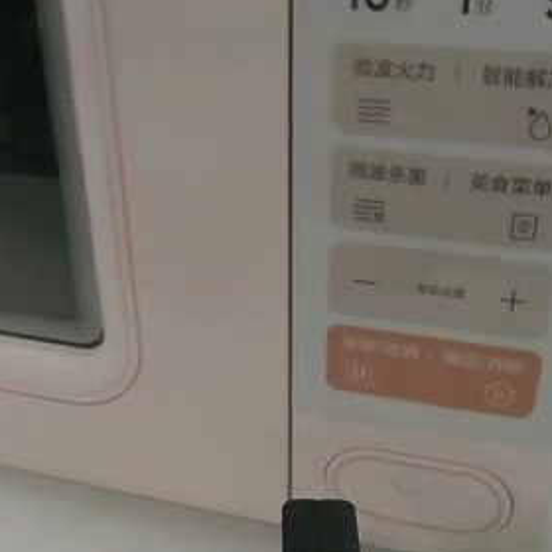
<question>How long is the button physically?
[1] 49.2 centimetres
[2] 11.6 centimetres
[3] 23.9 centimetres
[4] 5.7 centimetres</question>
<answer>[4] 5.7 centimetres</answer>
<question>how long is the orange key
[1] 1.9 centimetres
[2] 4.0 centimetres
[3] 5.8 centimetres
[4] 2.8 centimetres</question>
<answer>[3] 5.8 centimetres</answer>
<question>The button — depth?
[1] 14.1 centimetres
[2] 23.6 centimetres</question>
<answer>[2] 23.6 centimetres</answer>
